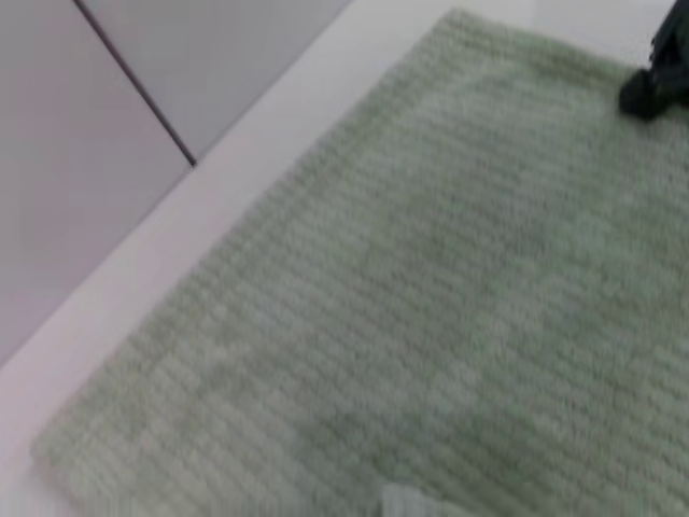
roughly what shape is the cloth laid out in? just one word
rectangular
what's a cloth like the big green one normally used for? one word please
drying
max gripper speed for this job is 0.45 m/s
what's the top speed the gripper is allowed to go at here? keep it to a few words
0.45 m/s
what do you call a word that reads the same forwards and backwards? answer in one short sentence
it's called a palindrome.
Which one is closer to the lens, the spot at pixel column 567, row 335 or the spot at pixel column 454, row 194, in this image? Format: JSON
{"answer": "spot at pixel column 567, row 335"}
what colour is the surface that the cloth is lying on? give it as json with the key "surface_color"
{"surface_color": "white"}
